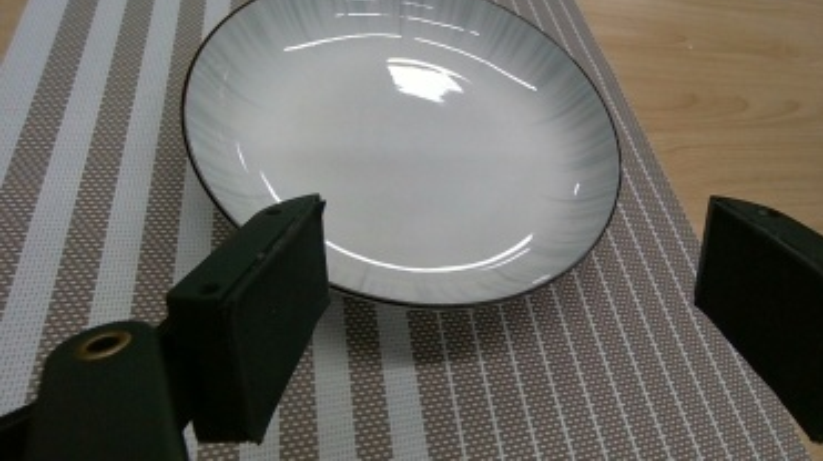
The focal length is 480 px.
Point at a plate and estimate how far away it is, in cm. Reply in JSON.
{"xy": [382, 96], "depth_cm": 23.3}
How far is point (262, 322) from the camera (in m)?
0.072
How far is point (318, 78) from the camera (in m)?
0.228
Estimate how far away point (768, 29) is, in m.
0.397
